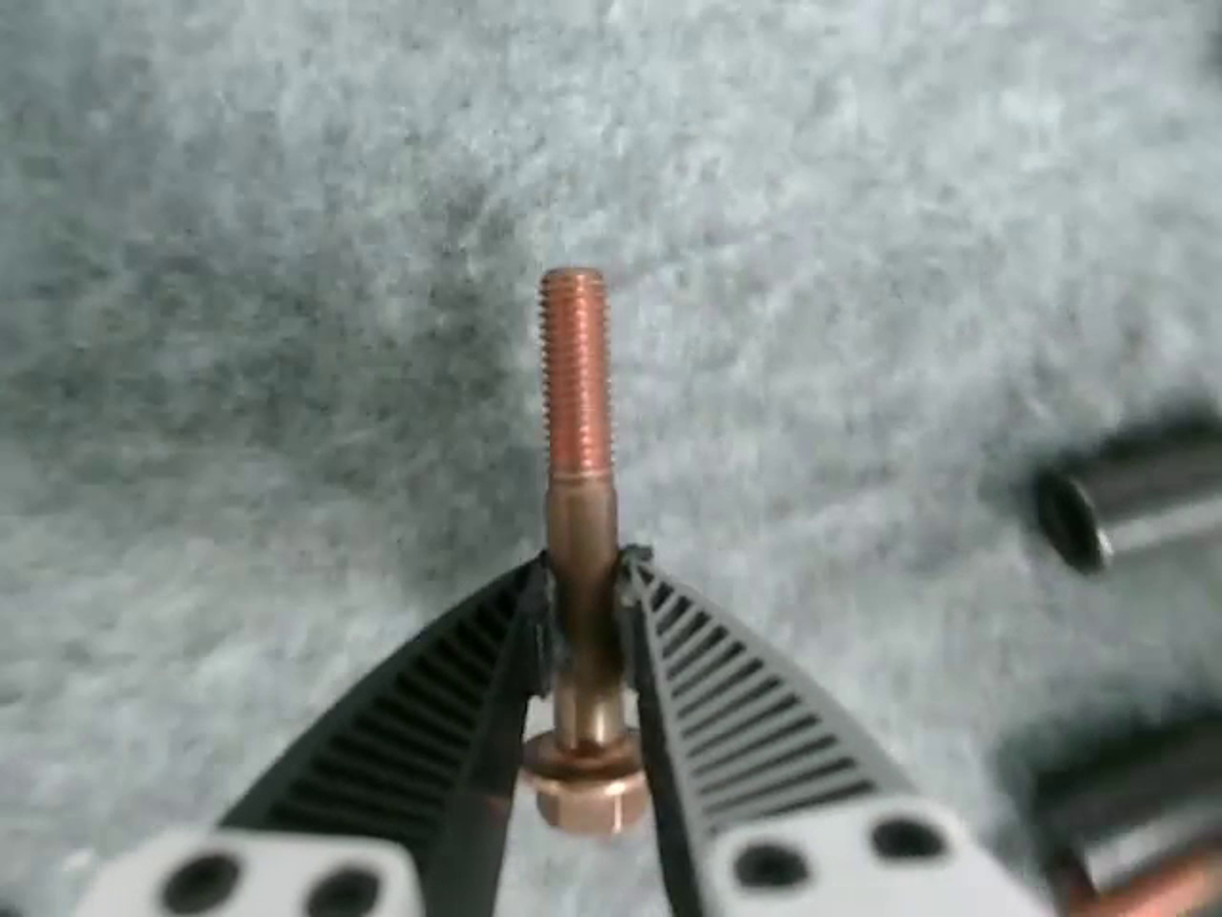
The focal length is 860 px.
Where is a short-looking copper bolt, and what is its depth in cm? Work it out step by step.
Position in the image: (583, 768)
Edges: (543, 278), (589, 832)
Apparent span = sqrt((589 - 543)**2 + (832 - 278)**2) = 556 px
True span ~ 7.3 cm
Distance = focal length * true span / apparent span = 860 * 7.3 / 556 = 11.3 cm
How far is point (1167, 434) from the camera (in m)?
0.134
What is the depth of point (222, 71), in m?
0.130
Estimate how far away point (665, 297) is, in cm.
13.3
